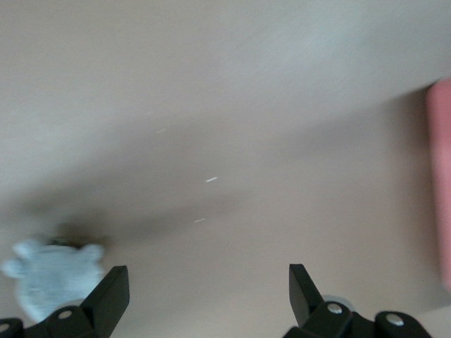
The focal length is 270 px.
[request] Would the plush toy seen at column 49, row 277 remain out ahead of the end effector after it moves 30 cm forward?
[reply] no
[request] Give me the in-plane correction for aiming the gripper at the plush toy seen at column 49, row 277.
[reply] 21 cm to the left, then 9 cm down
